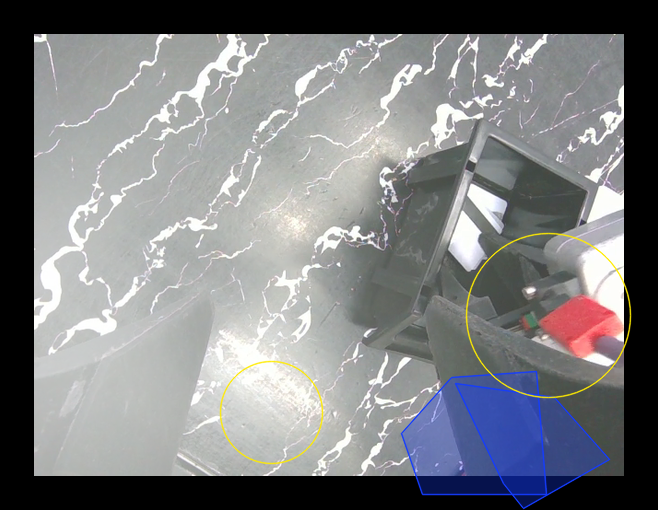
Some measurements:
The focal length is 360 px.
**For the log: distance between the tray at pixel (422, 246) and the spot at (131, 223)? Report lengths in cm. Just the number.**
21.2

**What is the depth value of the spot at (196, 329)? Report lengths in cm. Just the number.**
13.2

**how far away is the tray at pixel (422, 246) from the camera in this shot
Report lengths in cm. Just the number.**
26.3

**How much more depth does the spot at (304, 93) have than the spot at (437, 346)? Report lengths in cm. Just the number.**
15.0

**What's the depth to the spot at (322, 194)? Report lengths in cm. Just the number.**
29.6

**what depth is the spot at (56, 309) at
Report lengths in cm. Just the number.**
25.2

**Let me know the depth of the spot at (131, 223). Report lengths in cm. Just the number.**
26.0

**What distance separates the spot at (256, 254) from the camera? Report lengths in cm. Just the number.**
28.6

